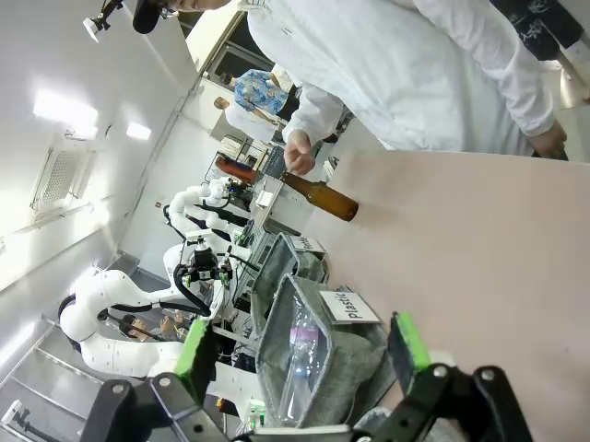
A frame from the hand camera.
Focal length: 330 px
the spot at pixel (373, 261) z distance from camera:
23.8 in
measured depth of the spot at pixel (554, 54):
40.0 in
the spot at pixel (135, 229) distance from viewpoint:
201.8 in
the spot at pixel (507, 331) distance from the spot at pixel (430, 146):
16.4 in
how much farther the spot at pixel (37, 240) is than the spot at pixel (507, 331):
86.6 in
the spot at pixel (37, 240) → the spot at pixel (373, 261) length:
125.7 in
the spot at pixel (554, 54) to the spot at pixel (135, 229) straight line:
223.6 in
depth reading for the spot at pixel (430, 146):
23.6 in
